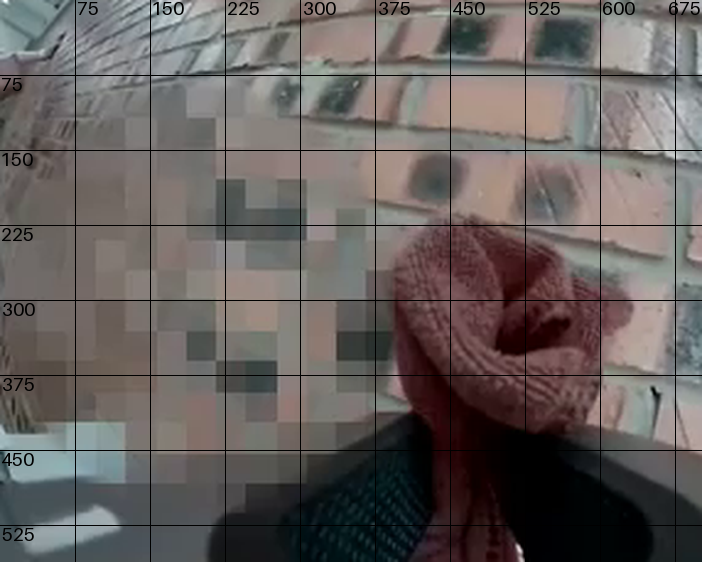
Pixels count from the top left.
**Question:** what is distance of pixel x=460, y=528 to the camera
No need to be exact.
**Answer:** 10 centimeters

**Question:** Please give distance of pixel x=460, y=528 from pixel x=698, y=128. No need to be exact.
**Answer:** 24 centimeters

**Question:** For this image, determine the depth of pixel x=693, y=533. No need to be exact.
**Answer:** 4 centimeters

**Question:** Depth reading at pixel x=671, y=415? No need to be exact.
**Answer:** 14 centimeters

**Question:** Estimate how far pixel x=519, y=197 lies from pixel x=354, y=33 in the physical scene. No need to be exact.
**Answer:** 24 centimeters

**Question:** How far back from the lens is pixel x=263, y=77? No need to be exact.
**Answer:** 38 centimeters

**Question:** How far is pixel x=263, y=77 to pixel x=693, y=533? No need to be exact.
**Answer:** 46 centimeters

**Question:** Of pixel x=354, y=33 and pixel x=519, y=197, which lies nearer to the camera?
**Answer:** pixel x=519, y=197

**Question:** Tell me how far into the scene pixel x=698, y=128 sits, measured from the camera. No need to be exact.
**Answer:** 14 centimeters

